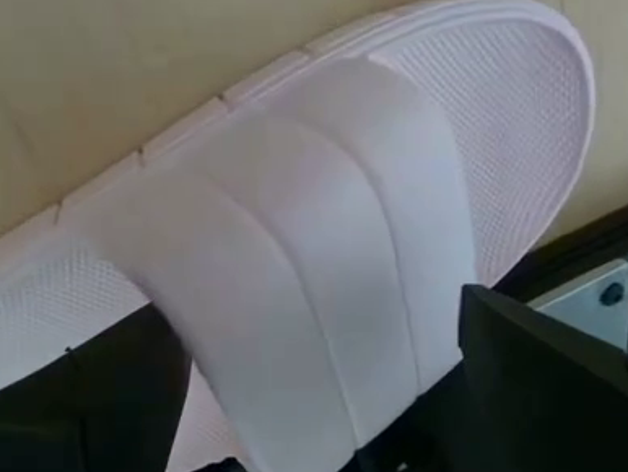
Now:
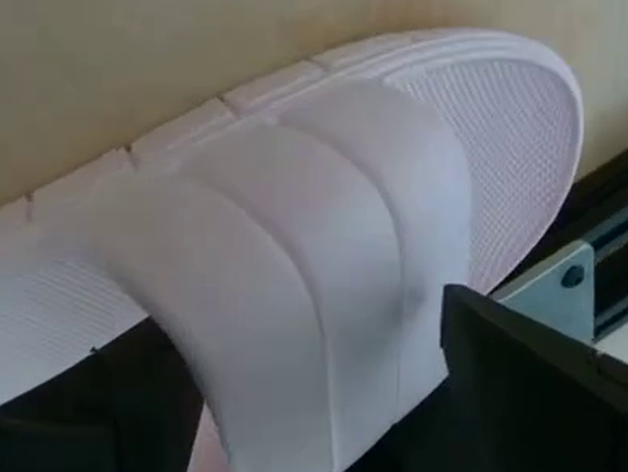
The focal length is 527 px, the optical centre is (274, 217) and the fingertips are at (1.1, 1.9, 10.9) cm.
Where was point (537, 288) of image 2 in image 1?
[573, 302]
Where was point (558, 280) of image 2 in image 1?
[597, 296]
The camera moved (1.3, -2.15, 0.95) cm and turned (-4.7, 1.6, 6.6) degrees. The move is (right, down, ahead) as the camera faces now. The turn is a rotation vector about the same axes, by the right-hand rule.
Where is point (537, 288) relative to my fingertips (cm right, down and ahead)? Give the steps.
In image 1: (573, 302)
Lens distortion: small
With the camera's turn undone = (573, 302) rotated by (4.7, -1.6, -6.6) degrees = (557, 224)
Disparity in y = 224 - 288 = -64 px
Pixels from centre = 224 - 217 = 7 px
Depth = (focal length · move down - pixels from centre · move ahead) / disparity = (527 · (-2.15) - 7 · 0.95) / (-64) = (-1133.05 - 6.65) / (-64) = -1139.7 / (-64) = 17.8 cm
Right of the camera = (x - centre x) · depth / focal length = (537 - 274) · 17.8 / 527 = 8.9 cm
Down from the camera = (y - centre y) · depth / focal length = (288 - 217) · 17.8 / 527 = 2.4 cm
From the fingertips = (right, down, depth) - fingertips = (8.9, 2.4, 17.8) - (1.1, 1.9, 10.9) = (7.8, 0.5, 6.9) cm
If I closed now, would that point be between the fingertips? no
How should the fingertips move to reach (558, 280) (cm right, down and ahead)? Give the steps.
In image 1: (597, 296)
Lens distortion: small
With the camera's turn undone = (597, 296) rotated by (4.7, -1.6, -6.6) degrees = (580, 216)
Disparity in y = 216 - 280 = -64 px
Pixels from centre = 216 - 217 = -1 px
Depth = (focal length · move down - pixels from centre · move ahead) / disparity = (527 · (-2.15) - (-1) · 0.95) / (-64) = (-1133.05 - (-0.95)) / (-64) = -1132.1 / (-64) = 17.7 cm
Right of the camera = (x - centre x) · depth / focal length = (558 - 274) · 17.7 / 527 = 9.5 cm
Down from the camera = (y - centre y) · depth / focal length = (280 - 217) · 17.7 / 527 = 2.1 cm
From the fingertips = (right, down, depth) - fingertips = (9.5, 2.1, 17.7) - (1.1, 1.9, 10.9) = (8.4, 0.2, 6.8) cm
If I closed now, would that point be between the fingertips? no
